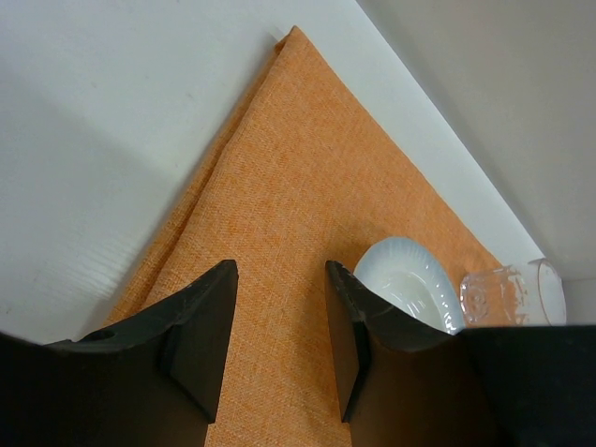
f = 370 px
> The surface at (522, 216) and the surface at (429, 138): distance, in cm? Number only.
36.6
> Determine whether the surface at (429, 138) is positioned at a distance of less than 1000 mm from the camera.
Yes
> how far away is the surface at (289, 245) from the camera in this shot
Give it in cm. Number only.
27.1
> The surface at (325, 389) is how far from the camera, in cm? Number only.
26.6
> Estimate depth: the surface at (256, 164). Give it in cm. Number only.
25.9
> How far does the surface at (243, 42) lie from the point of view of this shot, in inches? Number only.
11.8
